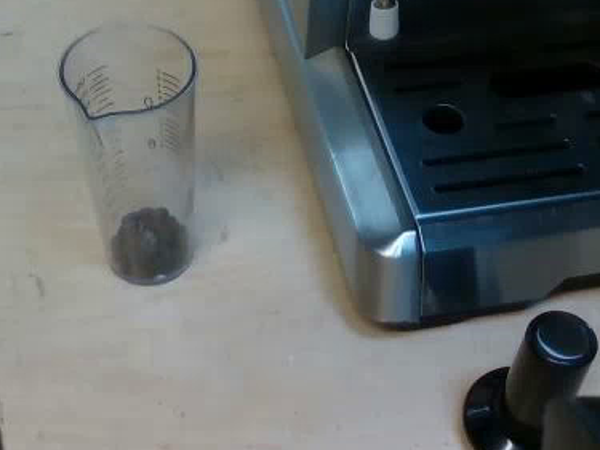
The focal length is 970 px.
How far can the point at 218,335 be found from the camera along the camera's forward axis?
16.76 inches

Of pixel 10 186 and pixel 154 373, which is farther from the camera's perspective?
pixel 10 186

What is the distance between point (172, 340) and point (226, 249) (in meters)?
0.057

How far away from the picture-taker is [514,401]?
1.219 ft

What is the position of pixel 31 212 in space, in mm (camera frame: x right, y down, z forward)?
(-131, -6, 468)

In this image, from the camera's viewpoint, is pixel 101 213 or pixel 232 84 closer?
pixel 101 213

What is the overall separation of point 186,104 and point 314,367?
0.421ft

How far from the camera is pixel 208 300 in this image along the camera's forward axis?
0.438 m

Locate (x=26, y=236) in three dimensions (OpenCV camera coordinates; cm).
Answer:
(-13.1, 0.5, 45.8)

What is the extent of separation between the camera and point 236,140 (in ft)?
1.662

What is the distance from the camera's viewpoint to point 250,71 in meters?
0.542

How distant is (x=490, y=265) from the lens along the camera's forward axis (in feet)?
1.333

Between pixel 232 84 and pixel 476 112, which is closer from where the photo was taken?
pixel 476 112

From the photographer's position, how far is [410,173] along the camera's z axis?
41.7cm

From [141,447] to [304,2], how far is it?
216mm

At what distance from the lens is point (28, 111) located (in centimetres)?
51.3

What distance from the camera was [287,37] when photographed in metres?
0.493

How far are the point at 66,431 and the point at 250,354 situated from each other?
8.5 cm

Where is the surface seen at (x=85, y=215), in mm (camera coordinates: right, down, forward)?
(-104, -5, 468)

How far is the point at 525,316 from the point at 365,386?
8.3 centimetres

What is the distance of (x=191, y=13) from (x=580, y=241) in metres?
0.276
